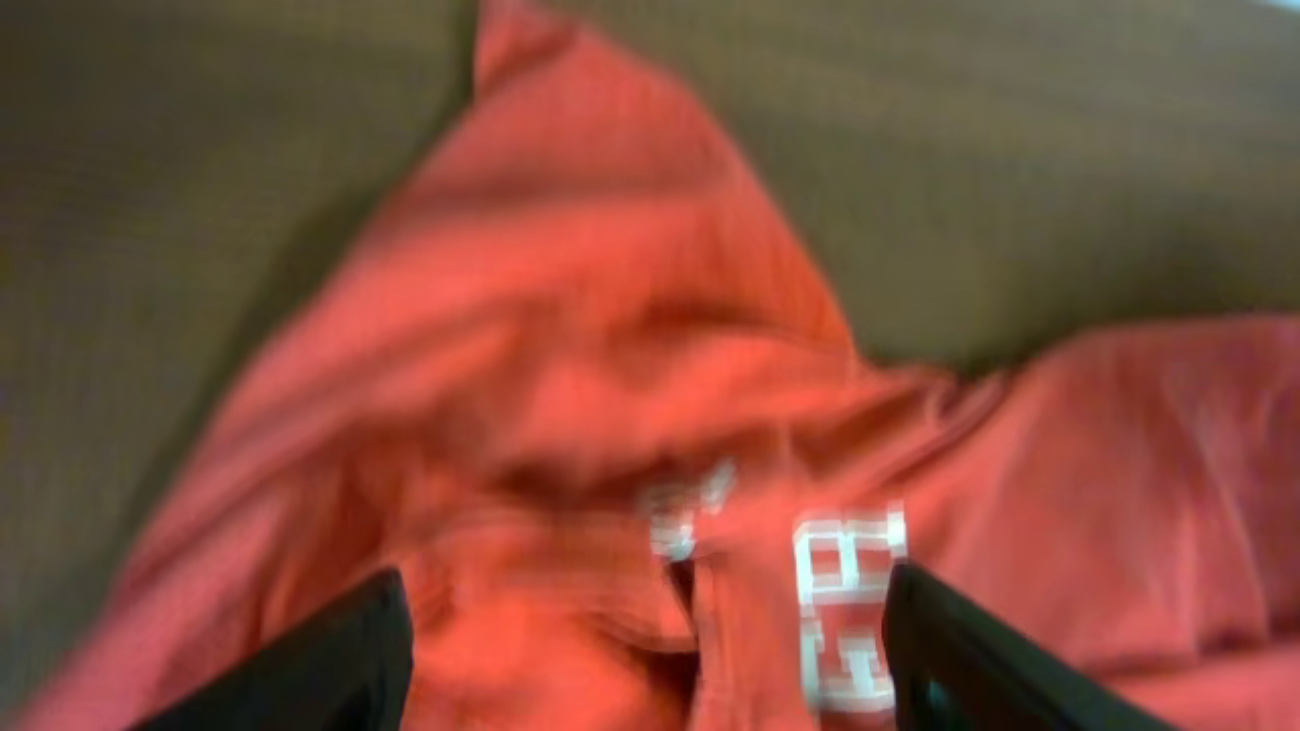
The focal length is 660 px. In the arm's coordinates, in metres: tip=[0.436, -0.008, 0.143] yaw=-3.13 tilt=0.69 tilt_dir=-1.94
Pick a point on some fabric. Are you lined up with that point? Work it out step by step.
Fabric: at (565, 403)
Where the gripper would land if lowered straight down: (531, 530)
Offset right in the picture ≈ 0.012 m
Offset up in the picture ≈ 0.045 m
Picture right, in the arm's axes = (cos(yaw), sin(yaw)) = (cos(-3.13), sin(-3.13)) = (-1.000, -0.012)
Picture up, in the arm's axes = (-sin(yaw), cos(yaw)) = (0.012, -1.000)
Move = offset right · picture right + offset up · picture up = 0.012 · (-1.000, -0.012) + 0.045 · (0.012, -1.000) = (-0.011, -0.045) m
Target = tip + move = (0.436, -0.008) + (-0.011, -0.045) = (0.425, -0.053) m
Distance to move = √((-0.011)² + (-0.045)²) = 0.046 m
Lined up (within 0.02 m)? 0.046 ≥ 0.02, so no
